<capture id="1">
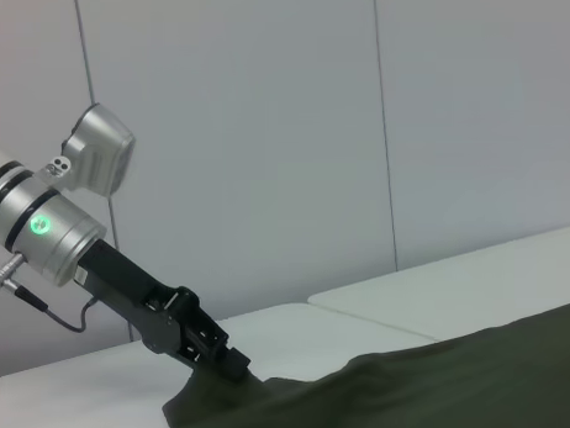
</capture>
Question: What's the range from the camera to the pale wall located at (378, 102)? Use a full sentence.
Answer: The pale wall located at (378, 102) is at a depth of 1.057 meters.

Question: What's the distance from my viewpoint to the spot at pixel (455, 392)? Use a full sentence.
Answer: Seen from the camera, the spot at pixel (455, 392) lies at a depth of 0.586 meters.

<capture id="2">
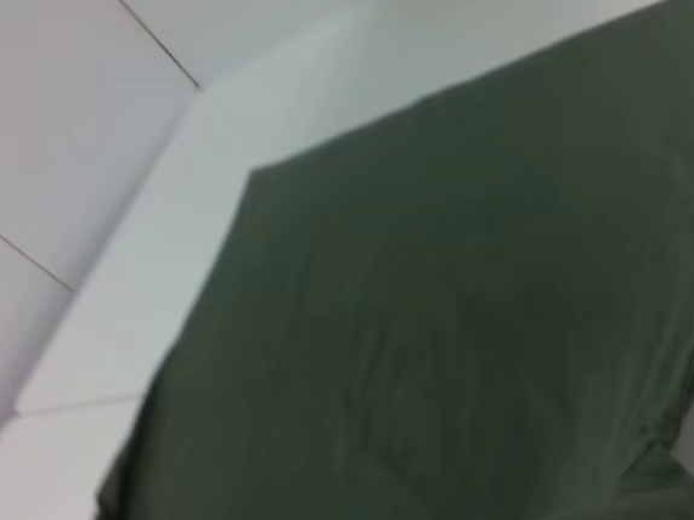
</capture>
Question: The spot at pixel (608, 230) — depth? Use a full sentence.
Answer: The estimated depth of the spot at pixel (608, 230) from the camera is 0.465 meters.

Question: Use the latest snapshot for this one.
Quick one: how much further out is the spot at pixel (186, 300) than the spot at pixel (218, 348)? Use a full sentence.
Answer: Taking the spot at pixel (218, 348) as the reference, the spot at pixel (186, 300) is farther away by 0.110 meters.

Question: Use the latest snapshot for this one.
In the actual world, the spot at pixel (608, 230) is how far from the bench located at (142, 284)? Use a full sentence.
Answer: The distance from the spot at pixel (608, 230) to the bench located at (142, 284) is 0.587 meters.

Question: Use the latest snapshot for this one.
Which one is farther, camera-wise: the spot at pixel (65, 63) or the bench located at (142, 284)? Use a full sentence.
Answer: Comparing the spot at pixel (65, 63) with the bench located at (142, 284), the object at greater depth is the spot at pixel (65, 63).

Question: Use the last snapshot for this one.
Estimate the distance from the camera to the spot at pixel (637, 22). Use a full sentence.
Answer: As far as I can tell, the spot at pixel (637, 22) is 0.593 meters from the camera.

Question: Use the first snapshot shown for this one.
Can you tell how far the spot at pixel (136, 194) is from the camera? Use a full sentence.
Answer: The spot at pixel (136, 194) appears at a camera distance of 0.909 meters.

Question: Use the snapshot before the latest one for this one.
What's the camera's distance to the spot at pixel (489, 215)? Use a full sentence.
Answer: From where the picture was taken, the spot at pixel (489, 215) is about 1.169 meters away.

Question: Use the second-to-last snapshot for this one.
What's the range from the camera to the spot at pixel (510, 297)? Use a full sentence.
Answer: From where the picture was taken, the spot at pixel (510, 297) is about 0.853 meters away.

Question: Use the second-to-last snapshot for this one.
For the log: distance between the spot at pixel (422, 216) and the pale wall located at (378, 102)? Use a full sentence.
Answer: Measured in 3D, the distance from the spot at pixel (422, 216) to the pale wall located at (378, 102) is 0.184 meters.

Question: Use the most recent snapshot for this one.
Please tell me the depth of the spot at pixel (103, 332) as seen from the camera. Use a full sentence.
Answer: The picture puts the spot at pixel (103, 332) at a depth of 0.870 meters.

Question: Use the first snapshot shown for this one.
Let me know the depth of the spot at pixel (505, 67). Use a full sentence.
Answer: Seen from the camera, the spot at pixel (505, 67) lies at a depth of 1.152 meters.

